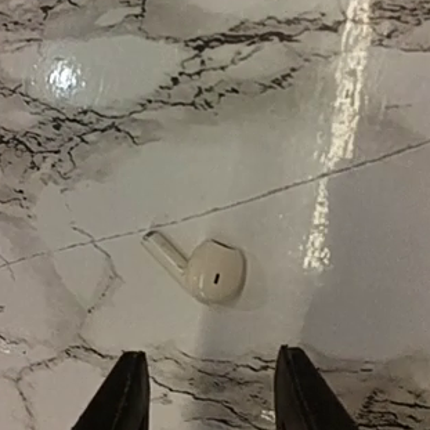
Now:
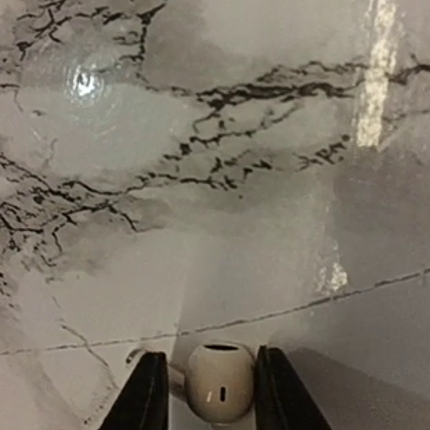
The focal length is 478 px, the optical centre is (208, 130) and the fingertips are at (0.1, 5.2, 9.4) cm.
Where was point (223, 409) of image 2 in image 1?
[216, 291]
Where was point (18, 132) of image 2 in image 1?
[40, 75]
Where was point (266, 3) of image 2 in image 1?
out of view
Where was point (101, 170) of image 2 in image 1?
[109, 100]
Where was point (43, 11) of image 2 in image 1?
out of view
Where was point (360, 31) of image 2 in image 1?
out of view
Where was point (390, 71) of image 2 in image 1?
[326, 22]
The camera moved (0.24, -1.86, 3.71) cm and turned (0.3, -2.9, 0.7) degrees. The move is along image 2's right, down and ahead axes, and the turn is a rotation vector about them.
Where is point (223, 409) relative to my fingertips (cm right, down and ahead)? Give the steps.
Same point in image 1: (216, 291)
Lens distortion: too large to triangulate
Depth by eye ≈ 8.8 cm
Right of the camera ≈ 0.3 cm
Down from the camera ≈ 5.8 cm
From the fingertips = (right, down, depth) - fingertips = (0.3, 5.8, 8.8) - (0.1, 5.2, 9.4) = (0.2, 0.6, -0.6) cm
If I closed now, would that point be between the fingertips? yes
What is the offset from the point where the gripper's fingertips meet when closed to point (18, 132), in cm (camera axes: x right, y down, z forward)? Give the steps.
Same point in image 1: (40, 75)
Lens distortion: large, but it mostly cancels out here
Without the rotation = (40, 75) rotated by (-0.3, 2.9, -0.7) degrees = (66, 80)
Disparity in y = 80 - 132 = -52 px
Pixels from centre = 80 - 130 = -50 px
Depth = (focal length * move down - pixels from centre * move ahead) / disparity = (478 * (-1.86) - (-50) * 3.71) / (-52) = (-889.08 - (-185.5)) / (-52) = -703.58 / (-52) = 13.5 cm
Right of the camera ≈ -5.7 cm
Down from the camera ≈ 0.0 cm
From the fingertips = (right, down, depth) - fingertips = (-5.7, 0.0, 13.5) - (0.1, 5.2, 9.4) = (-5.8, -5.2, 4.1) cm
If I closed now, would that point be between the fingertips? no
